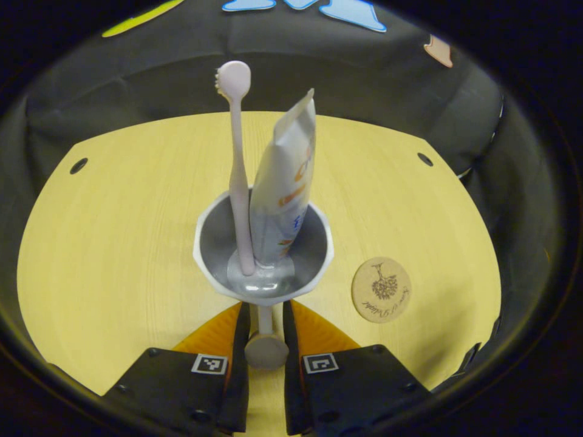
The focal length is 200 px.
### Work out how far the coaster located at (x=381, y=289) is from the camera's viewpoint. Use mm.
211 mm

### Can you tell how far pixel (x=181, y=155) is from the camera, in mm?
273 mm

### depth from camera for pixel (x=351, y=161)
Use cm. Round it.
31 cm

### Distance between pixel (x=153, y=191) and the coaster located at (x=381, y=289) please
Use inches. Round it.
14 in

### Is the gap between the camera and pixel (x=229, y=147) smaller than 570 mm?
yes

